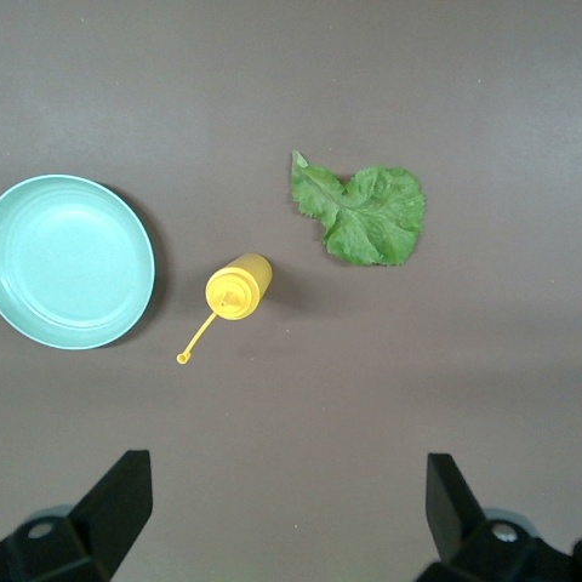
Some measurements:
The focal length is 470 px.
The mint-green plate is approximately one hundred ninety-nine millimetres in width.
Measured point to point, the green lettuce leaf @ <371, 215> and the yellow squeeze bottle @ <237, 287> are two hundred one millimetres apart.
